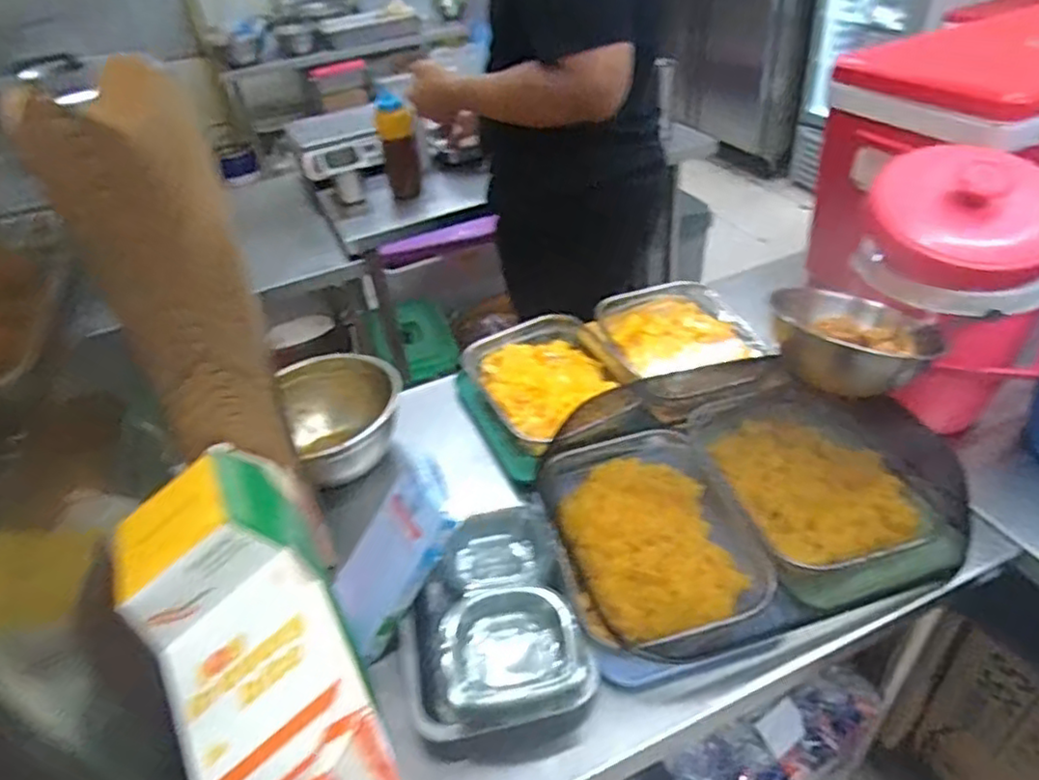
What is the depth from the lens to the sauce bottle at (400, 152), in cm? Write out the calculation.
Edges: (391, 91), (403, 201)
Actual size parallel to the image plane ≈ 26.3 cm
Apparent size = √((403 - 391)² + (201 - 91)²) = 111 px
Focal length ≈ 670 px
Distance from the camera = focal length · actual size / apparent size = 670 · 26.3 / 111 = 158.7 cm
